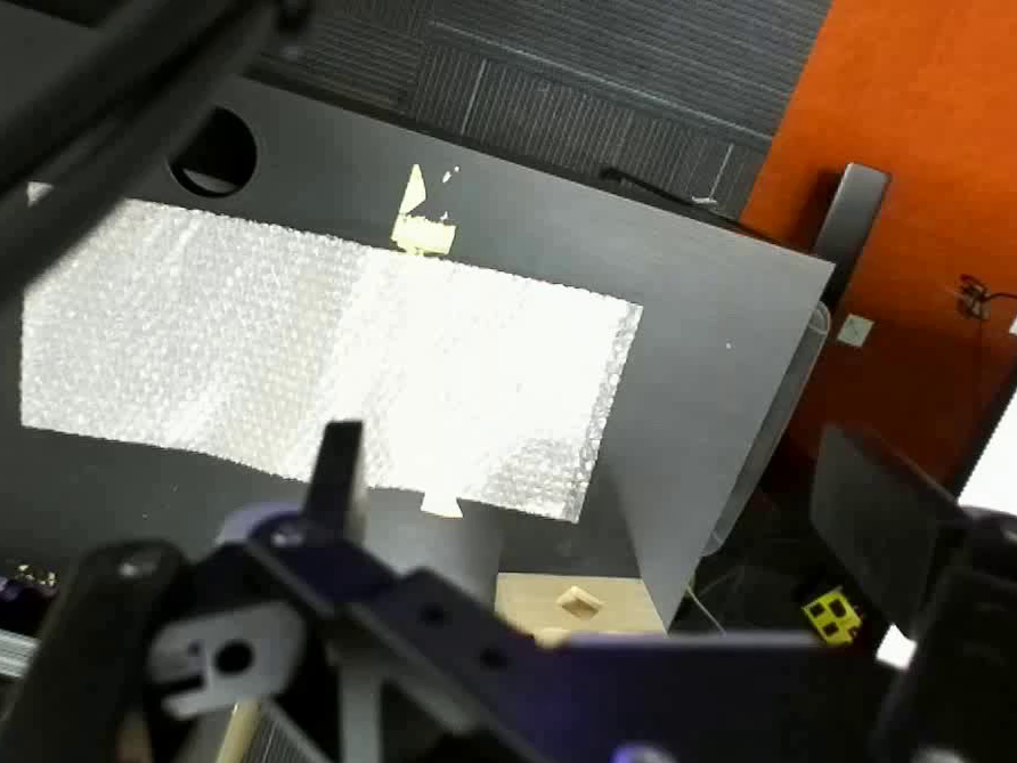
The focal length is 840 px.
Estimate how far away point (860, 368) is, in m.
1.641
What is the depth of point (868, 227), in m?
1.486
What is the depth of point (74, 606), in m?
0.099
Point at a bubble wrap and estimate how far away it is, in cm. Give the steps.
Pixel: (225, 331)
Edge pixels: (298, 478), (345, 242)
Size in pixels = sqrt((345 - 298)^2 + (478 - 242)^2) = 241 px
Real size: about 21.9 cm
Distance = focal length * real size / size in pixels = 840 * 21.9 / 241 = 76.3 cm
